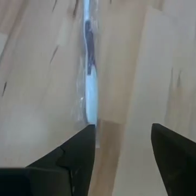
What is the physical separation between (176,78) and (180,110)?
37 mm

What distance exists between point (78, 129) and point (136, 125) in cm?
6.0

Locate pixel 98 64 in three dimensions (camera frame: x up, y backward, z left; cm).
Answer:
(3.5, -18.5, -0.1)

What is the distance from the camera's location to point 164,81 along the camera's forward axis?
0.197 metres

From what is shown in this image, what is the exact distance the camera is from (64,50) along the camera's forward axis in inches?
7.14

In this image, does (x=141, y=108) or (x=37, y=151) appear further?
(x=141, y=108)

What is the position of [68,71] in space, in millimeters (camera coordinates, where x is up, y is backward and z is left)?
(26, -178, 29)

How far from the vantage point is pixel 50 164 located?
6.0 centimetres

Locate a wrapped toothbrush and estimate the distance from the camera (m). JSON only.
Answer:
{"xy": [89, 82], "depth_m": 0.172}

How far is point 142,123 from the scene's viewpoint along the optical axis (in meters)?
0.182

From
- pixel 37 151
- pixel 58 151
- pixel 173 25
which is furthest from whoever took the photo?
pixel 173 25

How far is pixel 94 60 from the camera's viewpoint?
0.181 meters

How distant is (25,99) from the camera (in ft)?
0.542

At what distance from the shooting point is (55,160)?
2.48 inches

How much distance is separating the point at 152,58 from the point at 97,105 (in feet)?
0.280

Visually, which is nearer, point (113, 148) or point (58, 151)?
point (58, 151)

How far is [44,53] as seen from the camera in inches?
6.97

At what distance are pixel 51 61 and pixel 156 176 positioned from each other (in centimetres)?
15.6
